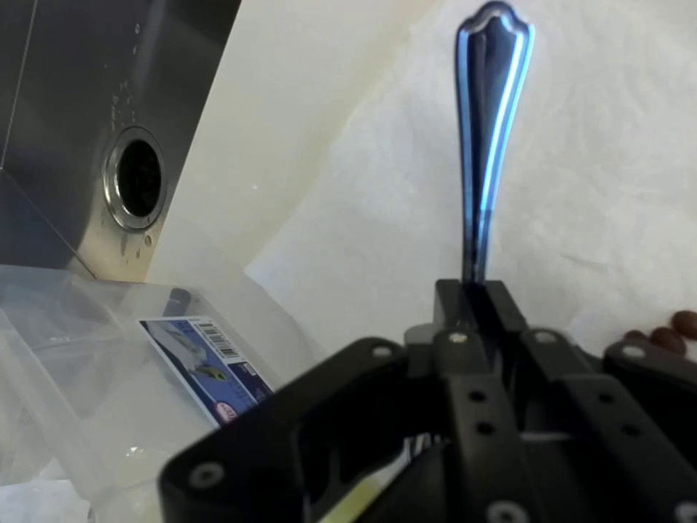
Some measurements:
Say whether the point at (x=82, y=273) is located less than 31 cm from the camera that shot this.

No

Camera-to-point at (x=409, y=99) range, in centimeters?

21.5

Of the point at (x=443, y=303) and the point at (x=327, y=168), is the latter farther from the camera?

Yes

